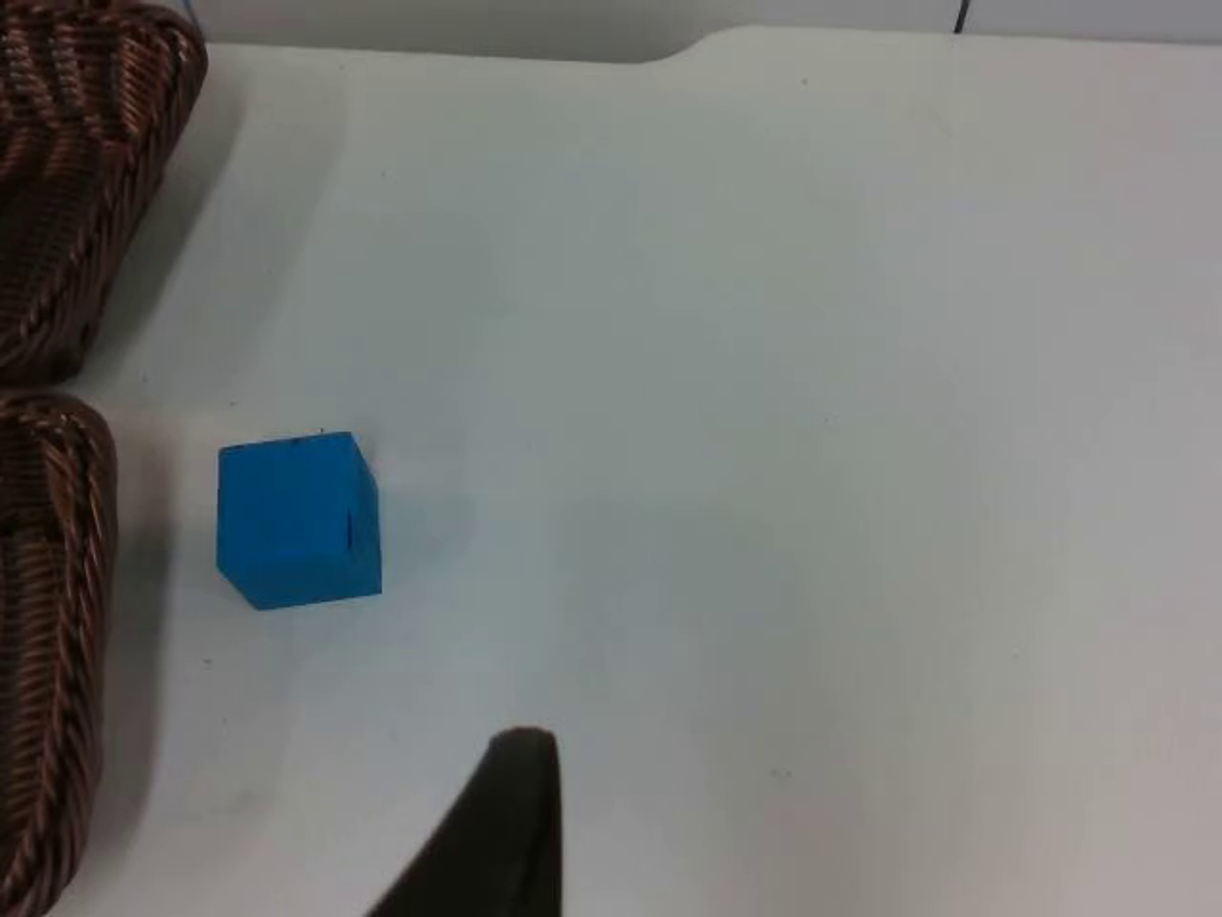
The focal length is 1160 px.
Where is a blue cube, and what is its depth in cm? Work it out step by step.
Position in the image: (298, 520)
Endpoints: (285, 440), (307, 605)
Size in the image = √((307 - 285)² + (605 - 440)²) = 166 px
Physical size ≈ 6.6 cm
Depth = focal length × physical size / size in the image = 1160 × 6.6 / 166 = 46.1 cm
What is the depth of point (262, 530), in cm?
42.2
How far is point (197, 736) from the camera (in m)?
0.442
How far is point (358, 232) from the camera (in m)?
0.544
